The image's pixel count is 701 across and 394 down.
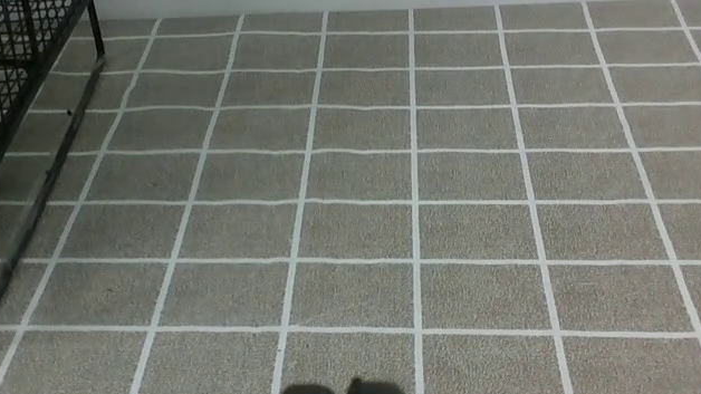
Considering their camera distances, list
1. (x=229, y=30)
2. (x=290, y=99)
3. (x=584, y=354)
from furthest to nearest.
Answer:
(x=229, y=30) → (x=290, y=99) → (x=584, y=354)

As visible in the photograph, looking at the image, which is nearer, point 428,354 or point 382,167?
point 428,354

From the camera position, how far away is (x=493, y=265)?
0.397m

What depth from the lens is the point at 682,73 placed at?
515mm

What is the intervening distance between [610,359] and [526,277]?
5.0 cm

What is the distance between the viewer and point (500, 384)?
344 mm

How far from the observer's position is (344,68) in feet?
1.749

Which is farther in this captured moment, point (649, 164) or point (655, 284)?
point (649, 164)

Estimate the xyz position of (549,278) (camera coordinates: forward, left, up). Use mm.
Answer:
(388, -76, -31)

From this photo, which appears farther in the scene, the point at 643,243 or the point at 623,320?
the point at 643,243

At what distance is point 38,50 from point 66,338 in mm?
154

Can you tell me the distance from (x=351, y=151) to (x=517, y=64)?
4.59 inches

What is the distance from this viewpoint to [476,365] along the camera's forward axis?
0.352m

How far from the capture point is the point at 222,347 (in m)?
0.363

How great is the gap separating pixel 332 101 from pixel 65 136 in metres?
0.132

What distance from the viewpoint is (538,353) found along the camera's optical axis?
0.356 metres

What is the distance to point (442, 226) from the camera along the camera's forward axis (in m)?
0.417

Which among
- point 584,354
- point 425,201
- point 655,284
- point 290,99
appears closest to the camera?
point 584,354

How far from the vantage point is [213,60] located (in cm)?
54.6

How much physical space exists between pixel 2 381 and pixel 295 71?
0.789ft

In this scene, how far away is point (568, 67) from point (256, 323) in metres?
0.239

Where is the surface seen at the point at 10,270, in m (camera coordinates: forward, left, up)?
(0.401, 0.136, -0.030)

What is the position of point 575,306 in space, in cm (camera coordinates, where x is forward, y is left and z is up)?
(37.6, -8.2, -4.0)
